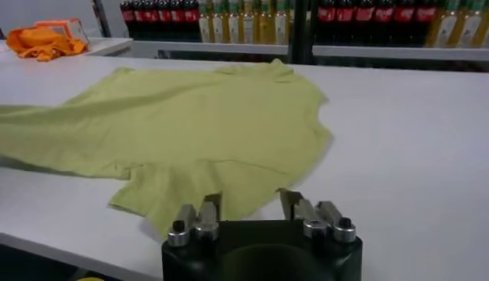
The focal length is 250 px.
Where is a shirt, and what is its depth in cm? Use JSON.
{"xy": [199, 123], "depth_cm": 43.1}
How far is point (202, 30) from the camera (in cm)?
120.8
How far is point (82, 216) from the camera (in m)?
0.272
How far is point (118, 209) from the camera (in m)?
0.278
